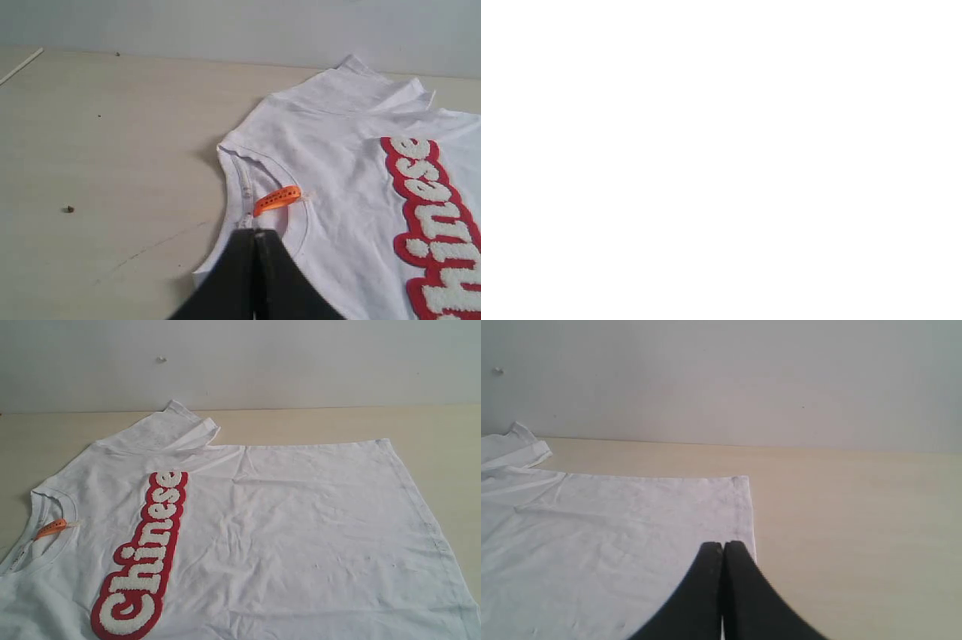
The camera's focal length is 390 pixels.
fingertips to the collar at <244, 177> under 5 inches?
no
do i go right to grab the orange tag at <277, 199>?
yes
